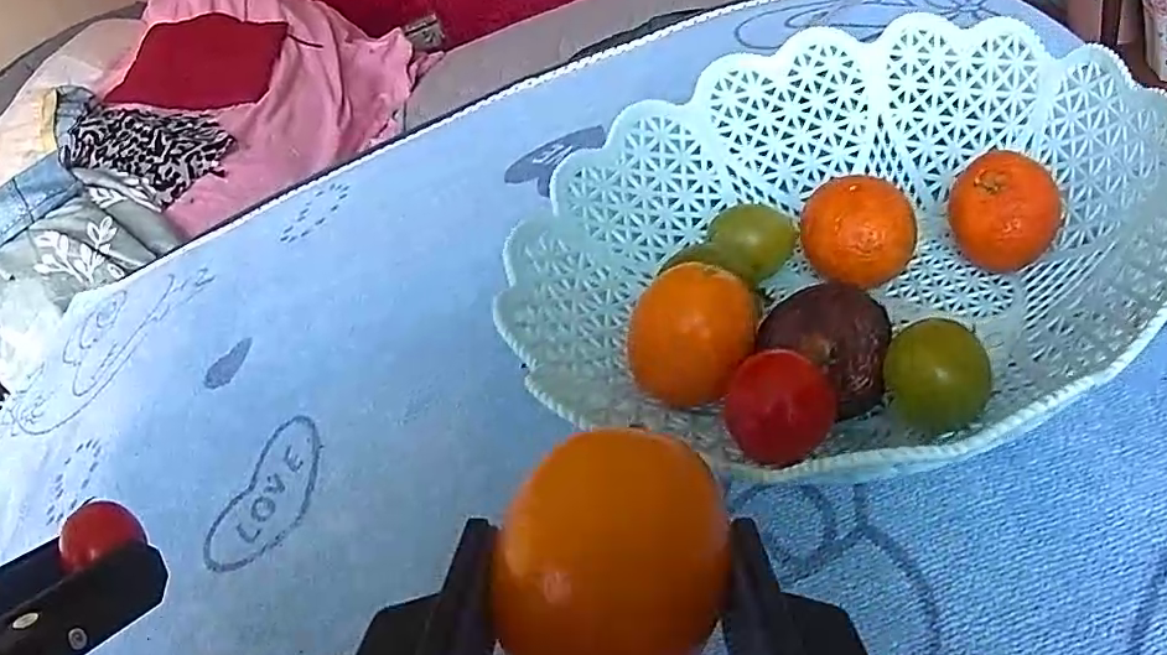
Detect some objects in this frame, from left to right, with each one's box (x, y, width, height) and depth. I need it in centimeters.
- red tomato: [59, 500, 86, 73], 16.9 cm
- green citrus fruit: [705, 204, 93, 81], 25.7 cm
- red tomato: [722, 349, 115, 118], 18.3 cm
- green citrus fruit: [885, 318, 107, 117], 17.6 cm

